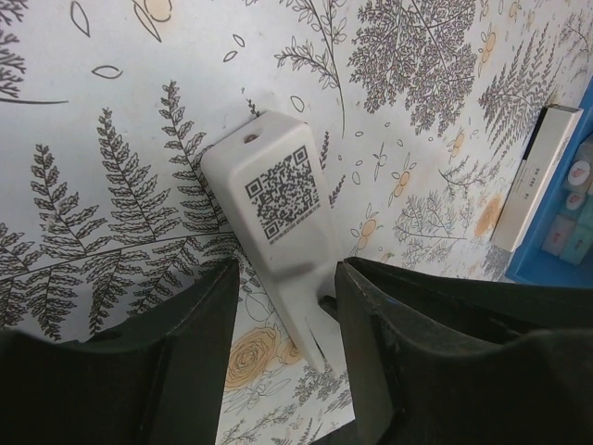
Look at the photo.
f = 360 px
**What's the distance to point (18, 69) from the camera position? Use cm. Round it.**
8 cm.

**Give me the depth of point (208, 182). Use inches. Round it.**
Depth: 5 in.

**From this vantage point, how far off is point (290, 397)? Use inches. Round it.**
Point (290, 397) sits about 10 in away.

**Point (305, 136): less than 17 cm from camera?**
yes

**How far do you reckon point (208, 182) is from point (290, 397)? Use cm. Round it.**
18 cm

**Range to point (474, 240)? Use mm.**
Its depth is about 369 mm.

